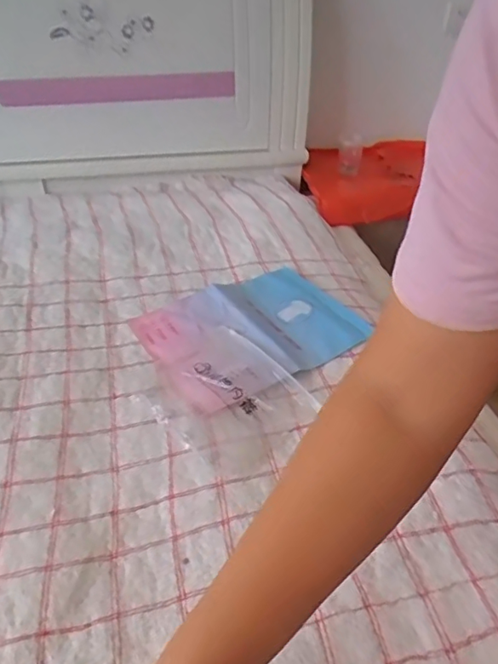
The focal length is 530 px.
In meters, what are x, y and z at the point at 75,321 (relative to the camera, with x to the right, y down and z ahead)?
(-0.296, -0.018, 0.907)

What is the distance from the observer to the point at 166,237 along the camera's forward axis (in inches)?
45.87

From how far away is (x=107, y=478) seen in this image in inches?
26.36

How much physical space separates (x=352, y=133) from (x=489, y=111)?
1.296 meters

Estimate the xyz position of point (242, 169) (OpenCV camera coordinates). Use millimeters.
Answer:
(-18, -422, 1392)

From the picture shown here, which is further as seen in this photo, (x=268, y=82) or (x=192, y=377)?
(x=268, y=82)

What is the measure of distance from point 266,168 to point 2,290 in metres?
0.770

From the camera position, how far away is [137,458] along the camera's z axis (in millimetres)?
697

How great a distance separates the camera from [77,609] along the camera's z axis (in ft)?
1.759

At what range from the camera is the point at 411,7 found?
1.532 metres

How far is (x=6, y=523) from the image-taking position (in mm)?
604

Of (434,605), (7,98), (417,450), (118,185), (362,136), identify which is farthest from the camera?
(362,136)

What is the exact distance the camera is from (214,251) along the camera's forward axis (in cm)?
114.1

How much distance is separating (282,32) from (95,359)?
975 millimetres

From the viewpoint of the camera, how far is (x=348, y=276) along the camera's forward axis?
1.058 meters

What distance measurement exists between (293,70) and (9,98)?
0.675 meters

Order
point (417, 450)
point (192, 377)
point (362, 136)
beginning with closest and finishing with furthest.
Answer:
point (417, 450), point (192, 377), point (362, 136)

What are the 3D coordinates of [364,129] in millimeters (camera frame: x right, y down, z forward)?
(317, -553, 1466)

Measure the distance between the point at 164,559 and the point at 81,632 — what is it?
0.347ft

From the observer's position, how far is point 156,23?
1270 millimetres

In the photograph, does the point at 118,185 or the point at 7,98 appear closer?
the point at 7,98

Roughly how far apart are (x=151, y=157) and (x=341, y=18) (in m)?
0.606
